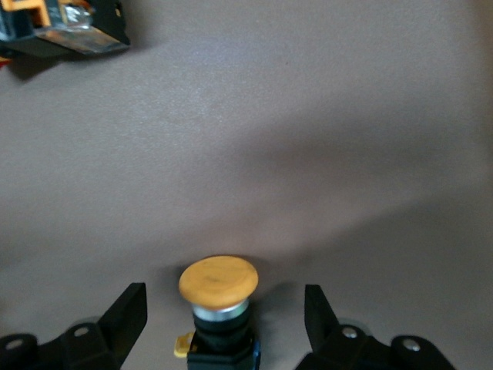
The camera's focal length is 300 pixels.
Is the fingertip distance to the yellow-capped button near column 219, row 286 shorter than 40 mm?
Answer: Yes.
